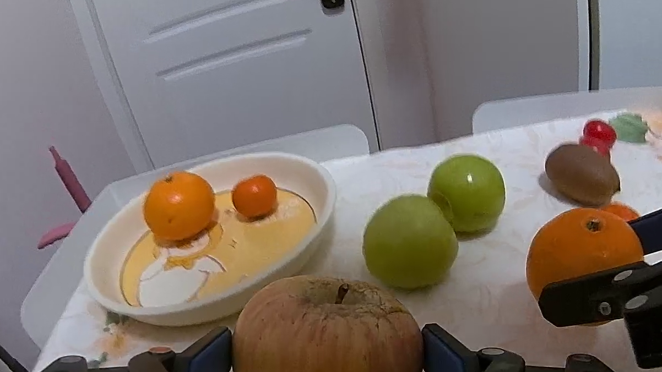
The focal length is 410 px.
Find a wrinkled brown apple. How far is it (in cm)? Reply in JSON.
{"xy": [325, 354], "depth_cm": 12.0}
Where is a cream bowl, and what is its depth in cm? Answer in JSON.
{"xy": [300, 175], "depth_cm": 34.0}
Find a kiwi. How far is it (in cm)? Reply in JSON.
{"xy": [585, 175], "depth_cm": 25.6}
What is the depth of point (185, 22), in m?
1.050
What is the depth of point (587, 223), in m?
0.154
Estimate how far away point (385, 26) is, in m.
1.086
